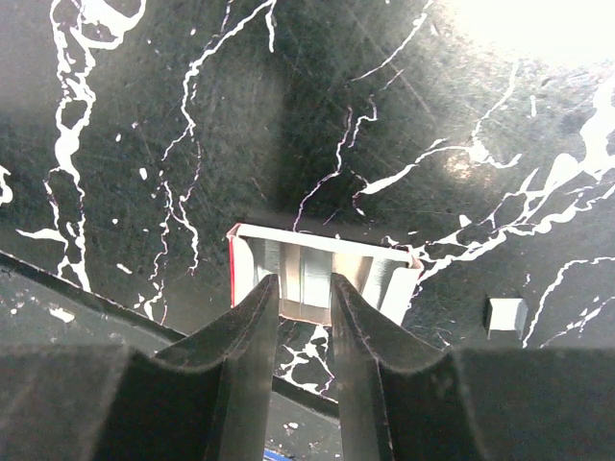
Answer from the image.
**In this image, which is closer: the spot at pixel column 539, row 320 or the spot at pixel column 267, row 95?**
the spot at pixel column 267, row 95

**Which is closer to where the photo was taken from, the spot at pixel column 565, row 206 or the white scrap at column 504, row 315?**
the spot at pixel column 565, row 206

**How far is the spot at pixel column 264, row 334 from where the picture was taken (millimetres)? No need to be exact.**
101 mm

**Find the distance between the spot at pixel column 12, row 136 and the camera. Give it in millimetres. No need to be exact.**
145 mm

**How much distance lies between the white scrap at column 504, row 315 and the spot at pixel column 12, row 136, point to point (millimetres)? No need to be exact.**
208 mm

